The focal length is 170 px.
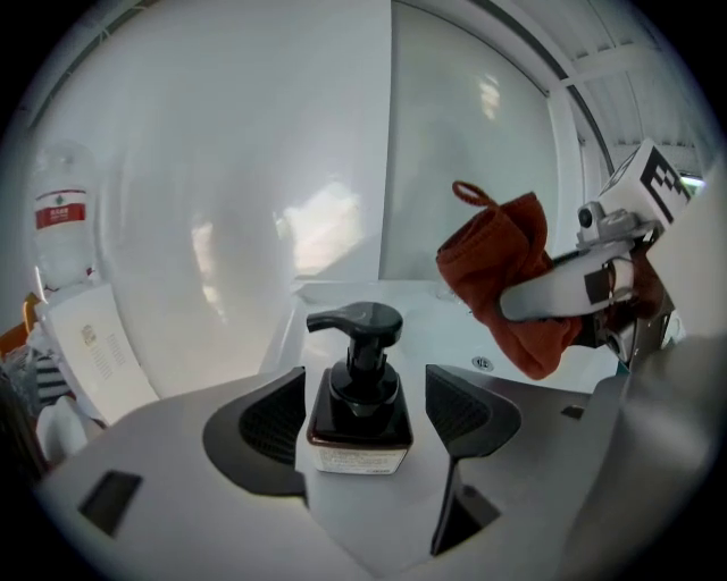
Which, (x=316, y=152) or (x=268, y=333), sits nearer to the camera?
(x=316, y=152)

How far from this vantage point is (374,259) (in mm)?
476

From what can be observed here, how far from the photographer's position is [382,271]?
0.646 m

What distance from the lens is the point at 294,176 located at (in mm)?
369

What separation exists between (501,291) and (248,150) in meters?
0.570

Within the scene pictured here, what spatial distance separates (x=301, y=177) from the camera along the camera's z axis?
1.227 ft

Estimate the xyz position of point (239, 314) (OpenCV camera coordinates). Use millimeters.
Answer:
(-364, 81, 434)

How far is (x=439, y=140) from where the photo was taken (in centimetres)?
55.4

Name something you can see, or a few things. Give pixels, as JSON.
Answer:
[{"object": "upright dark square soap dispenser", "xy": [359, 379]}]

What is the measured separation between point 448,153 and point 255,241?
802 millimetres

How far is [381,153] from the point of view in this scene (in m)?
0.396

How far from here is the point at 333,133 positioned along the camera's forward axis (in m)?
0.355

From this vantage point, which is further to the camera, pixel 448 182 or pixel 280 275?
pixel 448 182

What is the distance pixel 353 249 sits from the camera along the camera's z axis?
454mm

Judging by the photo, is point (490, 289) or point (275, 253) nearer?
point (490, 289)

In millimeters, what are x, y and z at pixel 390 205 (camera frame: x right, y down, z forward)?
(95, -297, 589)

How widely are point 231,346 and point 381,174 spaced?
0.685 m

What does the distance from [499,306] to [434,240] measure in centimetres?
62.6
